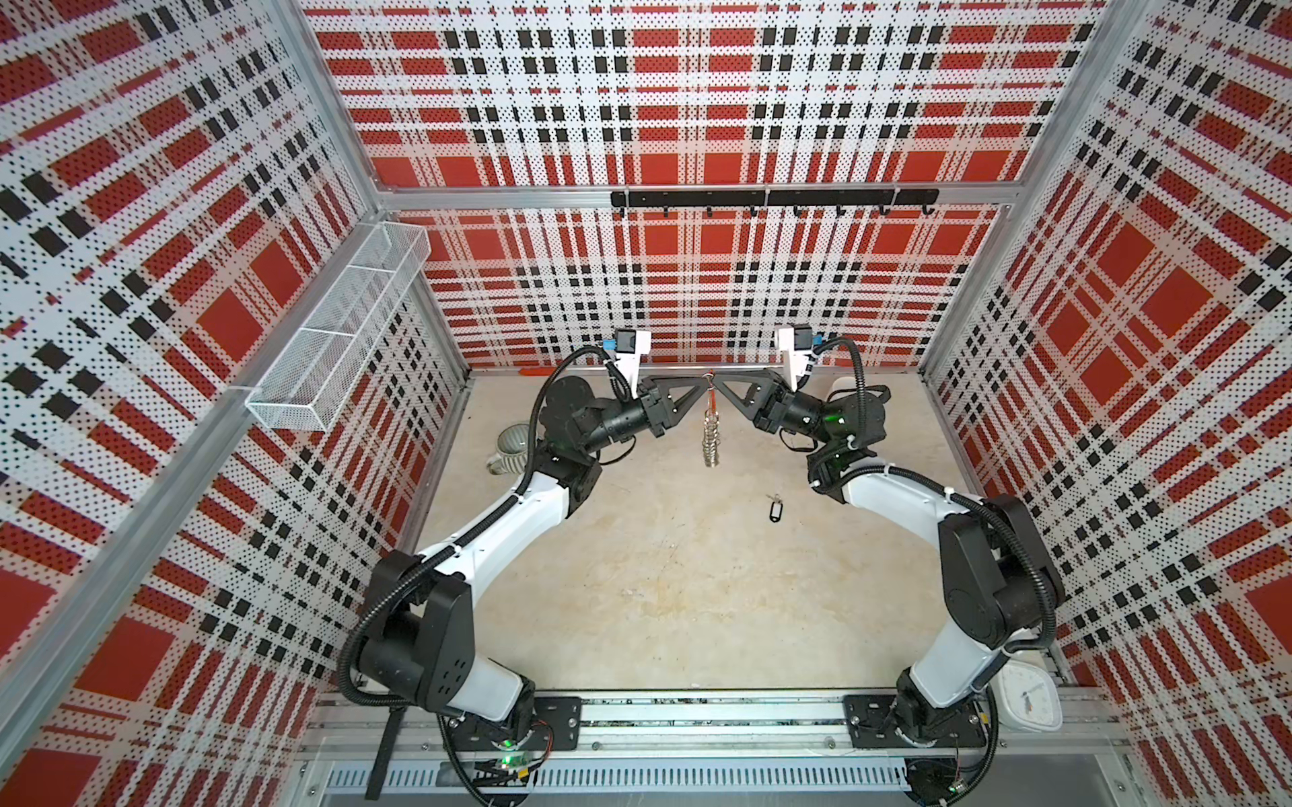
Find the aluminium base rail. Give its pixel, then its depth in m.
(1029, 722), 0.720 m
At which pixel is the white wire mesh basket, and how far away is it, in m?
(347, 322), 0.790 m
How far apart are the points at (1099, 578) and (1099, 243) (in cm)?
52.9
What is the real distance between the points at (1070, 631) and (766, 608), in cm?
51.4
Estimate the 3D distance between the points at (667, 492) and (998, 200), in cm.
84.3
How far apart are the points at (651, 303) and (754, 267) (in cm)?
25.2
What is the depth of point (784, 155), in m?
0.885
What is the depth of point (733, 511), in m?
0.988
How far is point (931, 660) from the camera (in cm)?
61.2
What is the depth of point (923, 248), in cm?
103.5
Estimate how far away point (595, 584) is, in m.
0.900
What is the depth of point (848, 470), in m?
0.655
